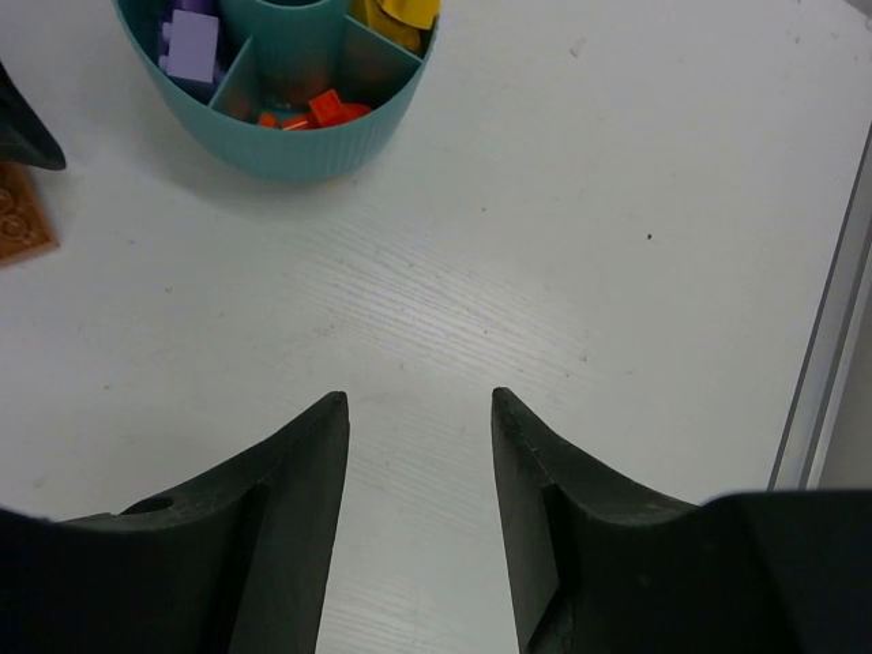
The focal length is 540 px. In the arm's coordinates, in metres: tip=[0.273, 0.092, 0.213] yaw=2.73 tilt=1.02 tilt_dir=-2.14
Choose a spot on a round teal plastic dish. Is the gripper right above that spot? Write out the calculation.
Round teal plastic dish: at (314, 48)
Going straight down, the gripper lands at: (355, 400)
Error right in the image ≈ -0.030 m
Error up in the image ≈ 0.167 m
Image right, in the arm's axes = (cos(yaw), sin(yaw)) = (cos(2.73), sin(2.73)) = (-0.916, 0.400)
Image up, in the arm's axes = (-sin(yaw), cos(yaw)) = (-0.400, -0.916)
Move = error right × image right + error up × image up = -0.030 × (-0.916, 0.400) + 0.167 × (-0.400, -0.916) = (-0.039, -0.165) m
New position = tip + move = (0.273, 0.092) + (-0.039, -0.165) = (0.234, -0.073) m
Length of the move = √((-0.039)² + (-0.165)²) = 0.170 m
Lined up (within 0.02 m)? 0.170 ≥ 0.02, so no
